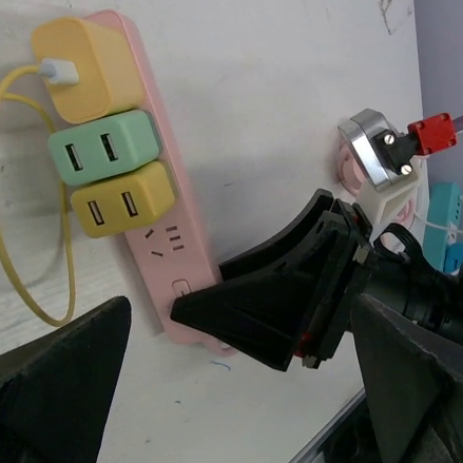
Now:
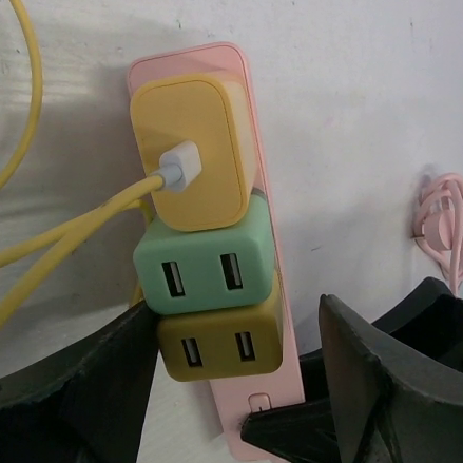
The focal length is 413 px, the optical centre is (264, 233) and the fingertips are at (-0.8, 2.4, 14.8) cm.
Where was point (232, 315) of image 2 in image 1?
[117, 181]
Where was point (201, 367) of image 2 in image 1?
[104, 224]
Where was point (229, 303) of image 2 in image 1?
[112, 172]
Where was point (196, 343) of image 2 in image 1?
[97, 204]
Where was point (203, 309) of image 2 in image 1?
[97, 179]
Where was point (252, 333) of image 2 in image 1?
[131, 192]
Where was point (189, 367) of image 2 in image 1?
[96, 225]
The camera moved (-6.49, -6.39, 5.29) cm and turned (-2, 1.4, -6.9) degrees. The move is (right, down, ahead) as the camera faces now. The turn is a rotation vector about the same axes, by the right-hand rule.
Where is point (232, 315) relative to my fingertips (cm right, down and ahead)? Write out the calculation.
Same point in image 1: (117, 181)
Lens distortion: small
Corrected for the turn = (117, 181) rotated by (2, -1.4, 6.9) degrees = (113, 148)
Parallax in y = 148 - 315 = -167 px
Pixels from centre = 148 - 233 = -85 px
Depth = (focal length * move down - pixels from centre * move ahead) / parallax = (413 * (-6.39) - (-85) * 5.29) / (-167) = (-2639.07 - (-449.65)) / (-167) = -2189.42 / (-167) = 13.1 cm
Right of the camera = (x - centre x) * depth / focal length = (232 - 264) * 13.1 / 413 = -1.0 cm
Down from the camera = (y - centre y) * depth / focal length = (315 - 233) * 13.1 / 413 = 2.6 cm
Offset = (right, down, depth) - fingertips = (-1.0, 2.6, 13.1) - (-0.8, 2.4, 14.8) = (-0.2, 0.2, -1.7) cm
Would the fingertips close on that exact spot? maybe
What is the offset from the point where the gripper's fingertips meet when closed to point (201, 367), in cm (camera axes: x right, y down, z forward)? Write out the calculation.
Same point in image 1: (104, 224)
Lens distortion: small
Corrected for the turn = (104, 224) rotated by (2, -1.4, 6.9) degrees = (95, 189)
Parallax in y = 189 - 367 = -178 px
Pixels from centre = 189 - 233 = -44 px
Depth = (focal length * move down - pixels from centre * move ahead) / parallax = (413 * (-6.39) - (-44) * 5.29) / (-178) = (-2639.07 - (-232.76)) / (-178) = -2406.31 / (-178) = 13.5 cm
Right of the camera = (x - centre x) * depth / focal length = (201 - 264) * 13.5 / 413 = -2.1 cm
Down from the camera = (y - centre y) * depth / focal length = (367 - 233) * 13.5 / 413 = 4.4 cm
Offset = (right, down, depth) - fingertips = (-2.1, 4.4, 13.5) - (-0.8, 2.4, 14.8) = (-1.3, 2.0, -1.3) cm
Would the fingertips close on that exact spot? yes
